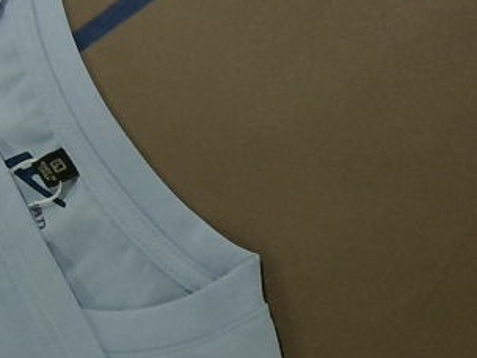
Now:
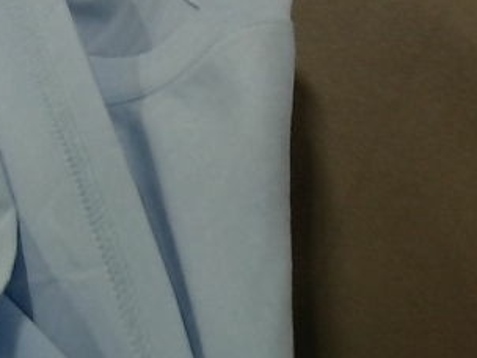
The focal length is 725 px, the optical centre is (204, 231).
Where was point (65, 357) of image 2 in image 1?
out of view
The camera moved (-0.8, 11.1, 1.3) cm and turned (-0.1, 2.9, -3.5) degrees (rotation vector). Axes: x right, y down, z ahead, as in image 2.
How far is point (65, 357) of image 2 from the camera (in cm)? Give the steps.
Match in image 1: out of view, so can't triangulate
Estimated depth ≈ 22.5 cm
